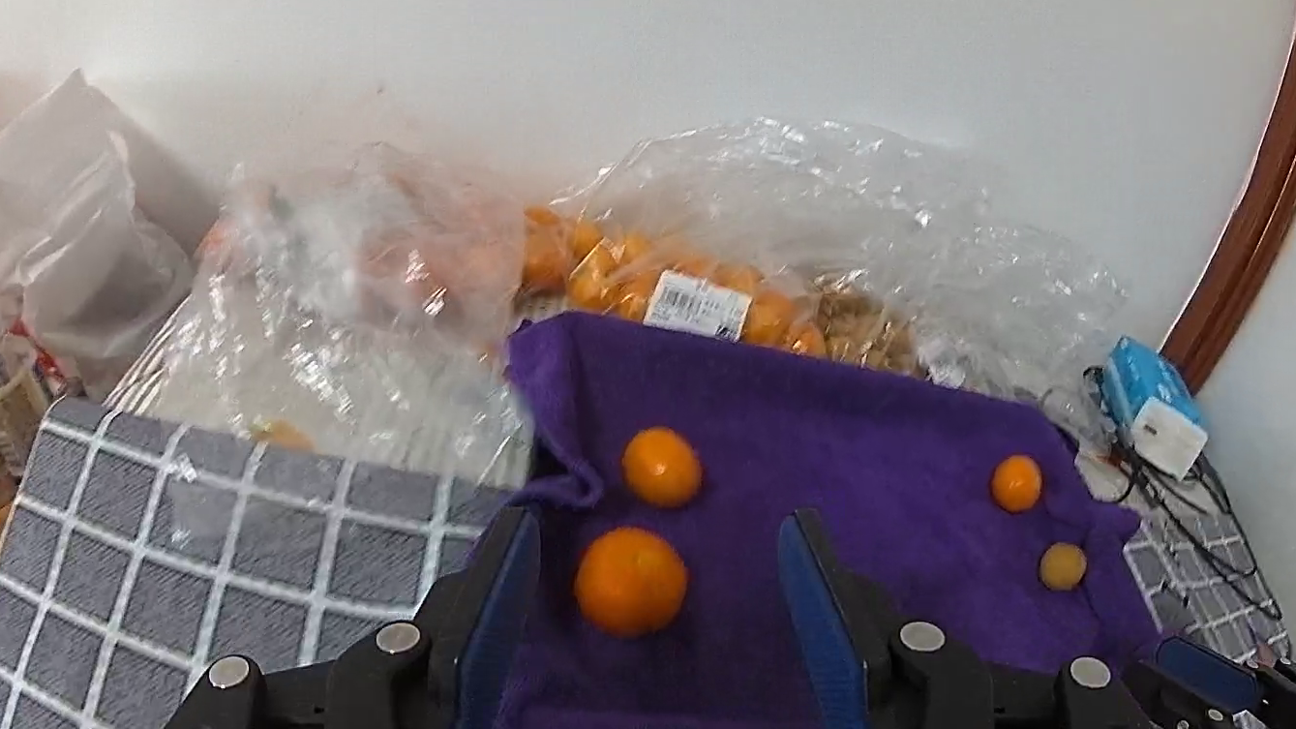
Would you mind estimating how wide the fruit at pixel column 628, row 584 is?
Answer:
0.038m
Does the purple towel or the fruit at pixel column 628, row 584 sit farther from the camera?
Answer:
The purple towel
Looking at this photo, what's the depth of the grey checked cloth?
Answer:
0.165m
